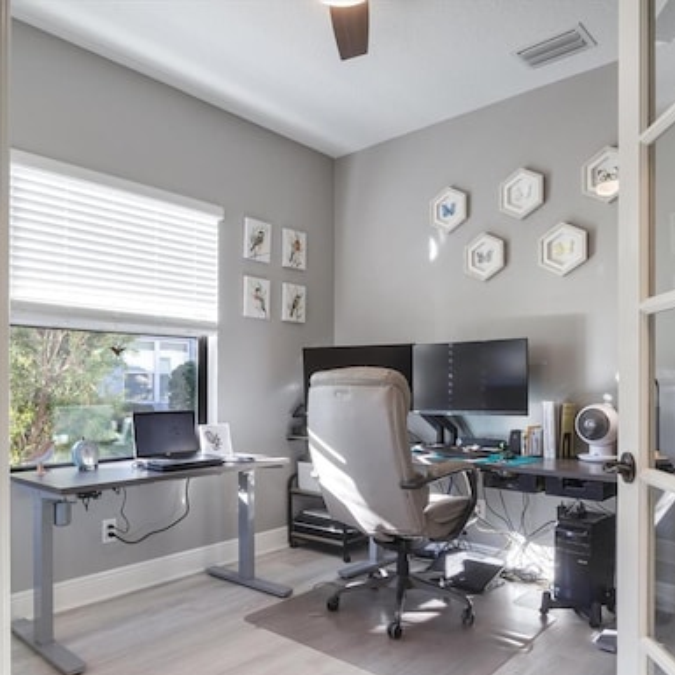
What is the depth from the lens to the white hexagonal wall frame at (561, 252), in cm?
334.6
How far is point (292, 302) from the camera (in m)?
4.117
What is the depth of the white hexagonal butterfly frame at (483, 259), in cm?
366.8
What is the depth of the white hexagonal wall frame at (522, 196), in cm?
350.4
